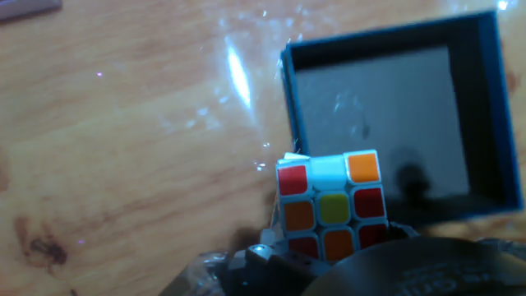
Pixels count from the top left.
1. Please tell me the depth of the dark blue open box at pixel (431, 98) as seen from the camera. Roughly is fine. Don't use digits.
Thirty-three centimetres
